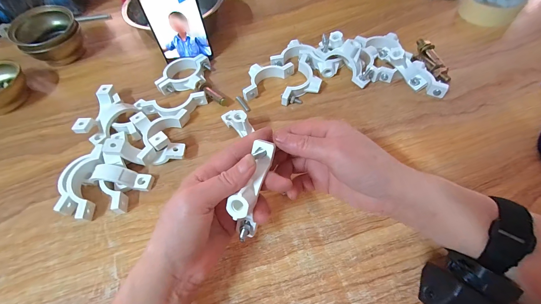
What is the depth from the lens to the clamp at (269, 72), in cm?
38.2
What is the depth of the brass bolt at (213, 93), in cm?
37.4
